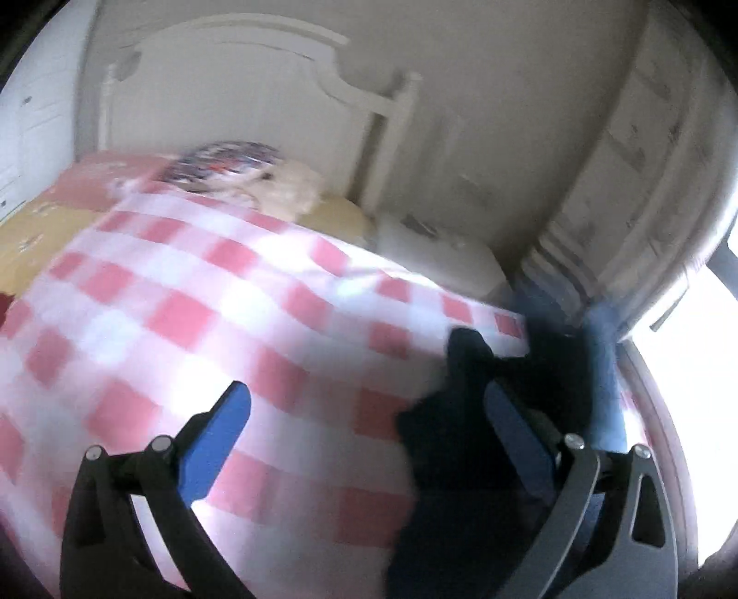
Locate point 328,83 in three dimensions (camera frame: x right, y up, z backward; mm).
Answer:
(-140, 773, -773)

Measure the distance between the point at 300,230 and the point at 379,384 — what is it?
277 millimetres

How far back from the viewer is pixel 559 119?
0.763 meters

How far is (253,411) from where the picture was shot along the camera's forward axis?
236 millimetres

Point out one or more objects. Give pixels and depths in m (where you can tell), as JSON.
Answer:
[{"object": "white bedside cabinet", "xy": [443, 249], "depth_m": 0.981}, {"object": "pink-and-white checked bedspread", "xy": [193, 323], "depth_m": 0.239}, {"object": "bright window", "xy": [692, 369]}, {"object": "blue jacket", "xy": [466, 415]}, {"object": "white headboard", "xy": [239, 79], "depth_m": 0.731}, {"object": "striped curtain", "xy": [567, 281], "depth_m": 0.847}]

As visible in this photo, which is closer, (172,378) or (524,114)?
(172,378)

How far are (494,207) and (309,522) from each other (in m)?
1.193

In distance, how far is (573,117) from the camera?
2.412 feet

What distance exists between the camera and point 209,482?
6.8 cm

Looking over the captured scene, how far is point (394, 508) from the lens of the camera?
0.701ft

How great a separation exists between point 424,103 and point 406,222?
469mm

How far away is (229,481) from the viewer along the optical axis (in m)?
0.181

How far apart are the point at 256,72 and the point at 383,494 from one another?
1216 mm

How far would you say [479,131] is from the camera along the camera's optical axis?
86.7 centimetres

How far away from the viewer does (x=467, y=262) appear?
96.9 centimetres

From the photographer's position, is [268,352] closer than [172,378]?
No

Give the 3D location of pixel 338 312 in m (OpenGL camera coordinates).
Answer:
(-0.040, -0.013, -0.384)

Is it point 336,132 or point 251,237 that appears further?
point 336,132
